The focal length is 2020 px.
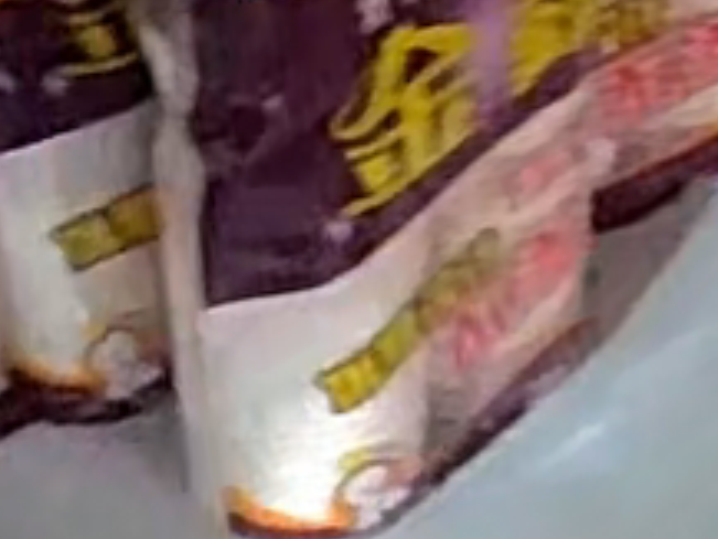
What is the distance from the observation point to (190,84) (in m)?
0.493

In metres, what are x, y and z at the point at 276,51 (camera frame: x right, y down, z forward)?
(-0.020, -0.052, 0.478)

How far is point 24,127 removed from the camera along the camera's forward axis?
1.895ft

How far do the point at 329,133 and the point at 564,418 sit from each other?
17.4cm

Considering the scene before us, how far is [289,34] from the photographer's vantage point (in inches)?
18.76

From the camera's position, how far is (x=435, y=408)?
0.608 meters

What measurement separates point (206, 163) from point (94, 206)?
88 millimetres

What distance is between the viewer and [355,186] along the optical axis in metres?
0.508

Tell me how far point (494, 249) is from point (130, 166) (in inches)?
4.22

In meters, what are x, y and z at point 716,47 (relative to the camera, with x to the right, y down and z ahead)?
(0.121, -0.076, 0.695)

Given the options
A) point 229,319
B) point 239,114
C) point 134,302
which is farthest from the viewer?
point 134,302

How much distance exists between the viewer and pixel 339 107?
1.622 ft

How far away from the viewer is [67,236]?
59.0cm

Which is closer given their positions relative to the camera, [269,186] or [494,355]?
[269,186]

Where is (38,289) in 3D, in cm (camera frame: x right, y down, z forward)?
(-9.8, 0.6, 61.1)

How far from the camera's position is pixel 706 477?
618mm

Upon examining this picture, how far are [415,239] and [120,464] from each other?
0.445ft

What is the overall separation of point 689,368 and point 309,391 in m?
0.142

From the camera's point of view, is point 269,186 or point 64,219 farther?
point 64,219

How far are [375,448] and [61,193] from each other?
11.6 cm

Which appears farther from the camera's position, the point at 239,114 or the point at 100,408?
the point at 100,408

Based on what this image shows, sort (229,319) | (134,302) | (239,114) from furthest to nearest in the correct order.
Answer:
1. (134,302)
2. (229,319)
3. (239,114)

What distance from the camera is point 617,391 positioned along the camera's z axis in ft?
2.088
